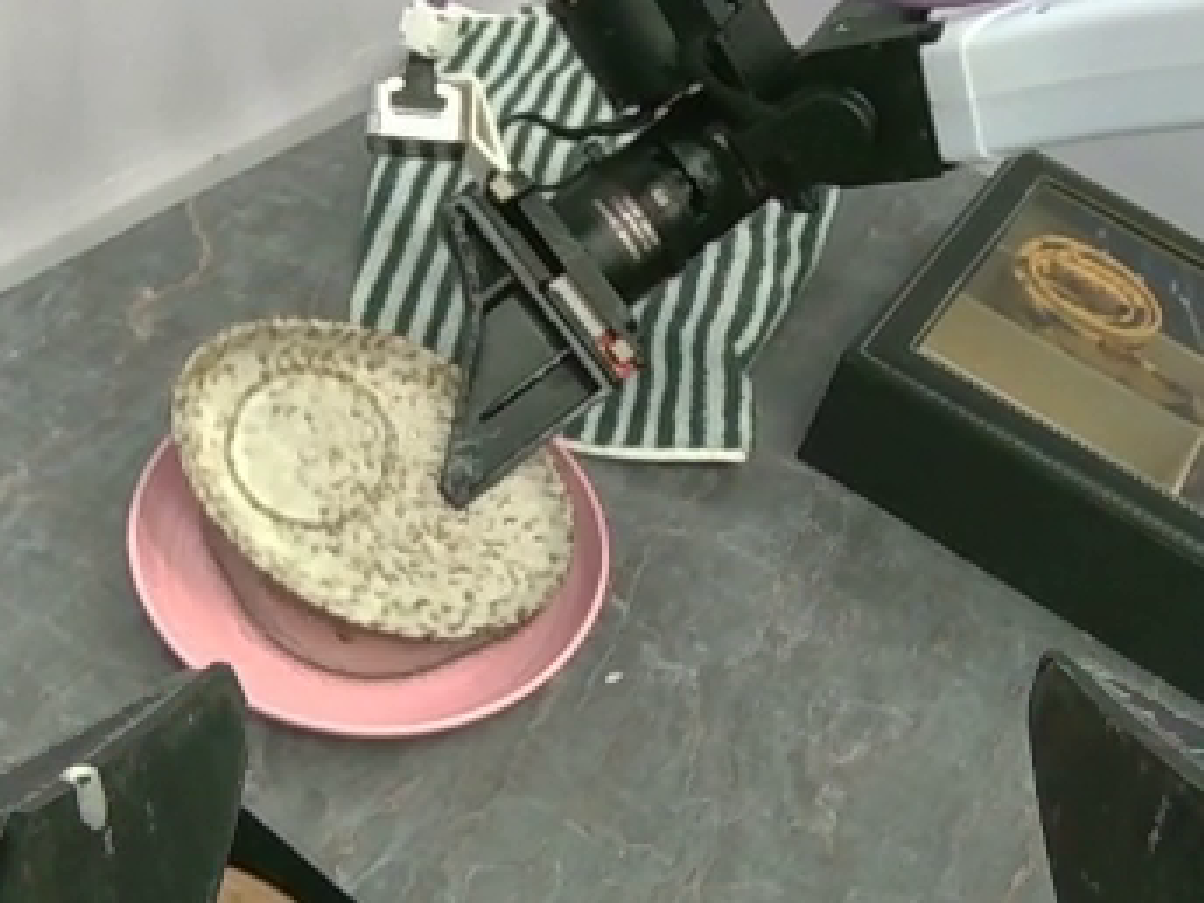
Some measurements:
<question>Suppose the plate near (190, 603) moved straight down the image without any sideways drift. Would it end up in the left half of the frame?
A. no B. yes</question>
<answer>B</answer>
<question>Pulling the plate near (190, 603) toward the side edge of the photo it's farthest from: right or left?
A. right B. left</question>
<answer>A</answer>
